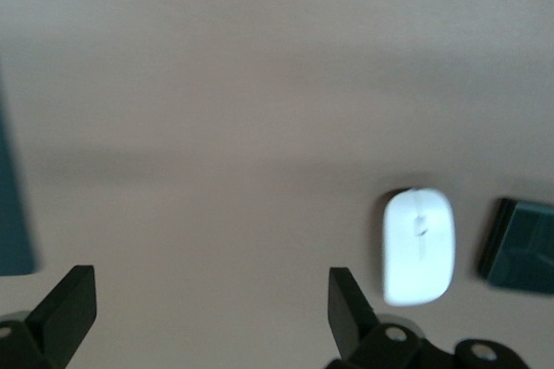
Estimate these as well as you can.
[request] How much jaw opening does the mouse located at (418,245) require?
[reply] Roughly 59 millimetres.
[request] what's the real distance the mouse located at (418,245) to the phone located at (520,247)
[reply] Roughly 101 millimetres.
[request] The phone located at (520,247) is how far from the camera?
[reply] Roughly 347 millimetres.
